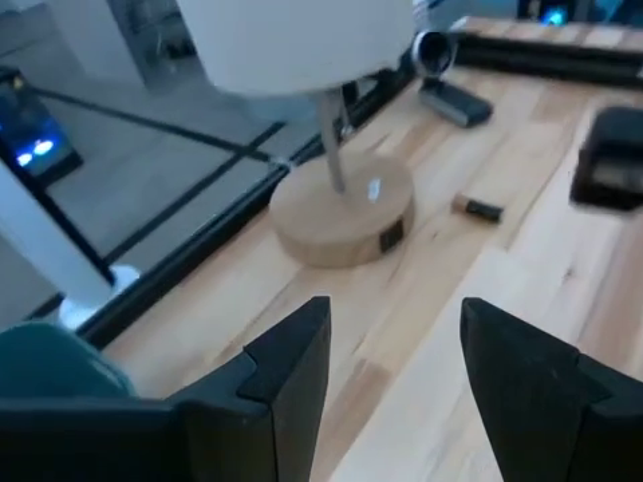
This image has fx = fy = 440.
### What's the difference between how far point (38, 70) is and how far point (311, 276) is from the camera (metres)? A rough figure will do. Just the number.
3.4

### Which is further into the scene, point (95, 186) or point (3, 382)?
point (95, 186)

### Give the depth of point (263, 125) relative to the camera. I need it in metres. A rough figure will do. Just the number.
2.4

### Depth to point (64, 225), please. I need it in metres. A rough figure will do. Just the number.
1.4

### Using depth, how far is point (311, 276) from point (3, 382) (metres)? A rough figure will do. Just the number.
0.2

